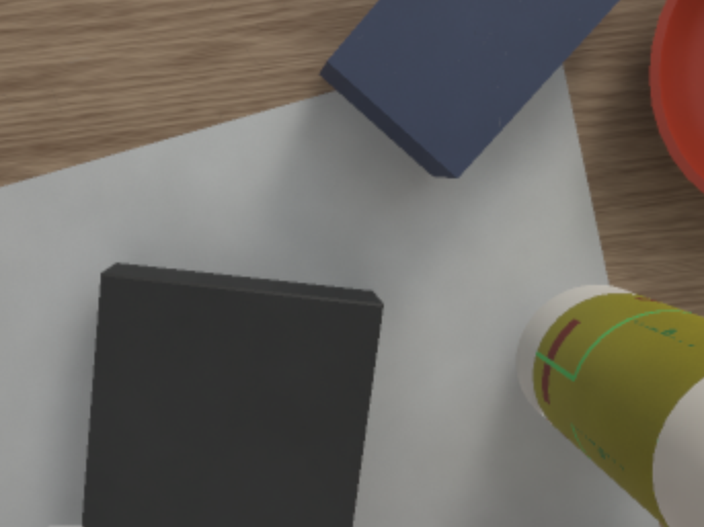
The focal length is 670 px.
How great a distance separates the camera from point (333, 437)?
219mm

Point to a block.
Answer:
(491, 7)

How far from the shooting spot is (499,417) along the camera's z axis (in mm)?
251

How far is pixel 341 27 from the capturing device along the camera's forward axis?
22.4cm

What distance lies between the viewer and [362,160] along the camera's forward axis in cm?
23.1

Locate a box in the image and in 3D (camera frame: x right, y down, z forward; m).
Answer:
(218, 511), at (-0.044, 0.082, 0.218)

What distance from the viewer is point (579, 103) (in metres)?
0.24

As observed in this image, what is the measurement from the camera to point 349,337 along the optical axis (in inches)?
8.46

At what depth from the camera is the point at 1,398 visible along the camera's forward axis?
0.23m

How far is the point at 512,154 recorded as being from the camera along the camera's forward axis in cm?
23.7

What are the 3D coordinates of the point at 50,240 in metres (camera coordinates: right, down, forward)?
(-0.105, -0.008, 0.221)
